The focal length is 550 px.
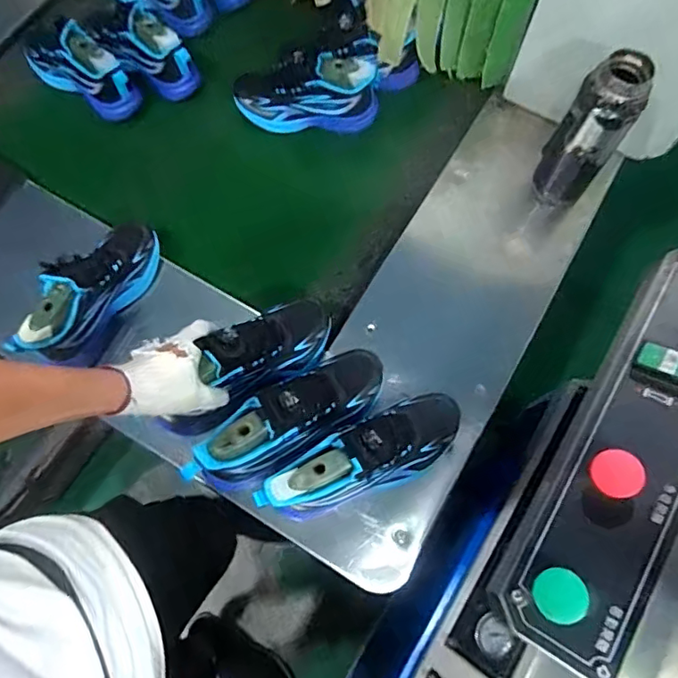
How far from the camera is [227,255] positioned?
33.94 inches

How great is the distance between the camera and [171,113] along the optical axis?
3.190 feet

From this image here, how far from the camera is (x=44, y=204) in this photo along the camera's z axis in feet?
2.819

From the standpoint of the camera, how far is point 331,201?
0.901m

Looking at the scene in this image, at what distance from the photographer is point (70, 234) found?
86.0cm

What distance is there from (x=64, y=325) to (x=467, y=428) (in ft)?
1.786

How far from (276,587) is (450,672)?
704 millimetres

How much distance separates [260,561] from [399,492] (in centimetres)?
72.6

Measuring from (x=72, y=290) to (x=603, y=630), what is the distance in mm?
665

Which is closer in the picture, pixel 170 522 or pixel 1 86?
pixel 1 86

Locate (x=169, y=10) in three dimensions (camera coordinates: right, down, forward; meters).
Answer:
(-0.297, -0.575, 0.956)

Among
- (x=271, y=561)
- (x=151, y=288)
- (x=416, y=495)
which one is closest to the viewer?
(x=416, y=495)

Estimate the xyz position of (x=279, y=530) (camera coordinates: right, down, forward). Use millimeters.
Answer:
(-78, 251, 716)

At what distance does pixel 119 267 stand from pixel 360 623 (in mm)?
1003

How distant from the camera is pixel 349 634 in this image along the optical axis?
50.43 inches

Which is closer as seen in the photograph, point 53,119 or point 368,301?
point 368,301

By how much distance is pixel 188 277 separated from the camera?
0.835 metres

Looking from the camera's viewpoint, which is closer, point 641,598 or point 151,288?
point 641,598

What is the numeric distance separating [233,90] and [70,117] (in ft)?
0.966

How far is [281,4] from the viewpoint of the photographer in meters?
0.968

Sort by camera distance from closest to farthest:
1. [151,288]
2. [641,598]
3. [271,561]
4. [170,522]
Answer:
1. [641,598]
2. [151,288]
3. [170,522]
4. [271,561]

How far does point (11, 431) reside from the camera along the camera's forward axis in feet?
1.528

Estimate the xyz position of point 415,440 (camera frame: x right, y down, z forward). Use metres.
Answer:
(0.095, 0.126, 0.678)
